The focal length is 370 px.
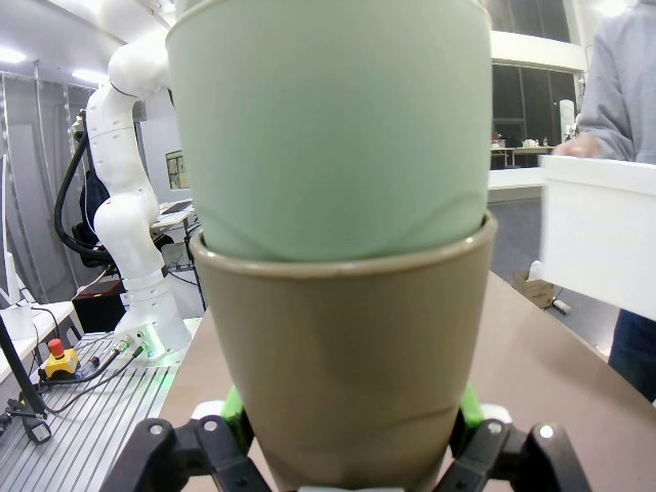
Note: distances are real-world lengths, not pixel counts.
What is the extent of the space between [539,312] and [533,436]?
55.4 cm

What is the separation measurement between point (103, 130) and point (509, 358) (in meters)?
0.849

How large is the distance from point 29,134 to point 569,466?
4455mm

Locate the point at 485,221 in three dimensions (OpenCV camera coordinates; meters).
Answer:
(0.034, -0.008, 0.074)

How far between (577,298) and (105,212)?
107.88 inches

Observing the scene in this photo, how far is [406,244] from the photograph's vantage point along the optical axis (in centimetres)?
6.1

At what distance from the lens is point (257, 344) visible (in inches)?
2.79

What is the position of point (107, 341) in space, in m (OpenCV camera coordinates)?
(-0.621, 0.232, 0.891)

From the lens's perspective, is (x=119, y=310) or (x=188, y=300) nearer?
(x=119, y=310)

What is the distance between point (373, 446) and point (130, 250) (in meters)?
0.771

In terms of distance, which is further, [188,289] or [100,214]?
[188,289]

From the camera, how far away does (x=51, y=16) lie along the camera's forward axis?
190.4 cm

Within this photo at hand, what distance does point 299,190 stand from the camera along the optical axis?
2.26 inches

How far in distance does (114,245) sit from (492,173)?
6.920ft

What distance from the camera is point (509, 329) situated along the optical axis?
0.517 meters

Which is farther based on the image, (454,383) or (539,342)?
(539,342)

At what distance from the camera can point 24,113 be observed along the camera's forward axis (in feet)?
8.820

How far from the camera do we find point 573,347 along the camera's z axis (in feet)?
1.428

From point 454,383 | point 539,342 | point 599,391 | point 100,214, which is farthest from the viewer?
point 100,214

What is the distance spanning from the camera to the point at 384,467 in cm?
8.4

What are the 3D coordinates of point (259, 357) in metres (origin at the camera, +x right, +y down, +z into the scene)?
(-0.014, 0.020, 0.072)

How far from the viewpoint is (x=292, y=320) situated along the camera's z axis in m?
0.065

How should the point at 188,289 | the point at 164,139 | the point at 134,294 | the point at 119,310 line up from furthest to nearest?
the point at 164,139 > the point at 188,289 > the point at 119,310 > the point at 134,294
